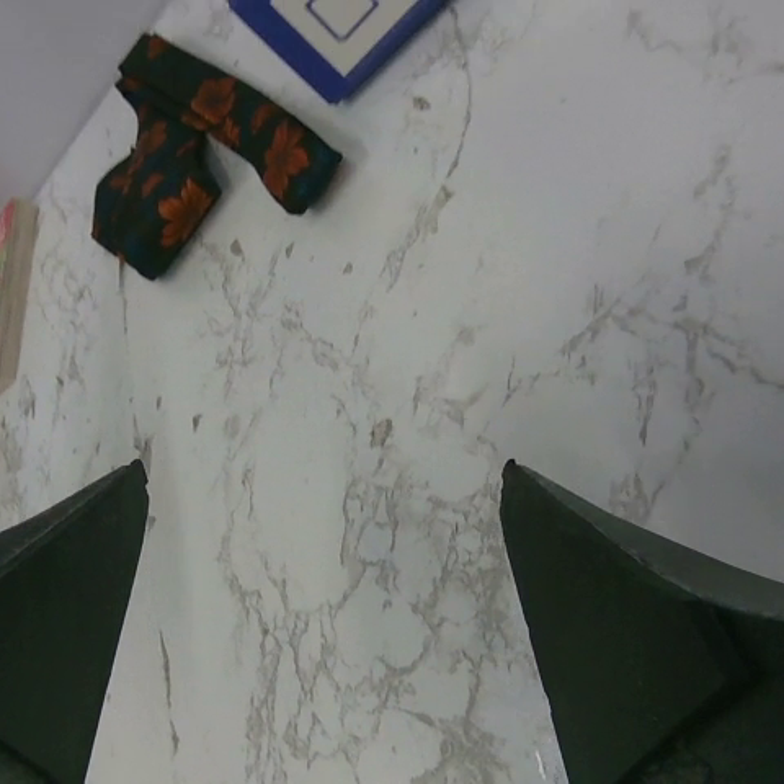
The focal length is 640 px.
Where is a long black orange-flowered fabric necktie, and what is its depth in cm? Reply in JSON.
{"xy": [157, 195], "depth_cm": 36.6}
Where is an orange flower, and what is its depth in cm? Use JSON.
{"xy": [285, 159], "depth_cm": 30.3}
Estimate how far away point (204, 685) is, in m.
0.282
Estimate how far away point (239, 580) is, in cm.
28.5
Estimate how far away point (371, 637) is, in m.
0.229
